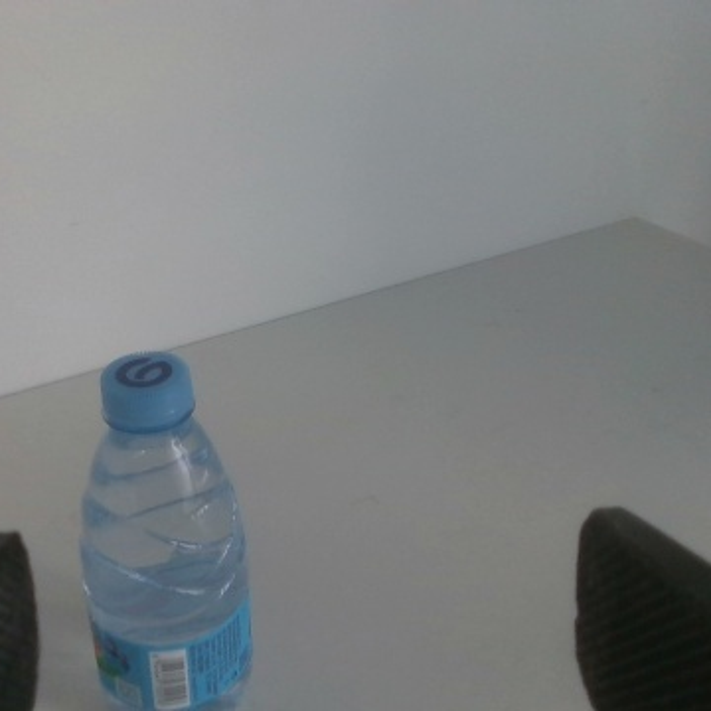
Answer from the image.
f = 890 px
The real-world width of the blue cap is close to 3.1 cm.
